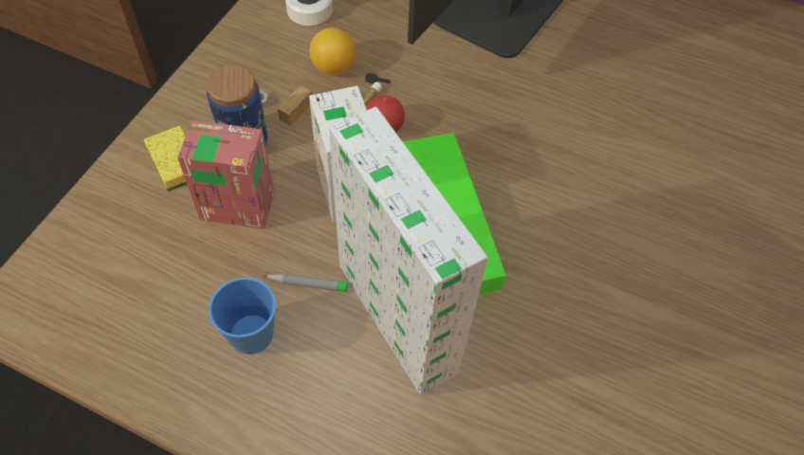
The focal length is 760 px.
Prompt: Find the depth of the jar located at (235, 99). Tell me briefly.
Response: Looks like 103.1 cm.

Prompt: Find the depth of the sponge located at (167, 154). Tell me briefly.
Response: Looks like 110.6 cm.

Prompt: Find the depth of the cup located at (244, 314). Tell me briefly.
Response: Looks like 99.1 cm.

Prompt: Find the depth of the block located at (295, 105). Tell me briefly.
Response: Looks like 116.1 cm.

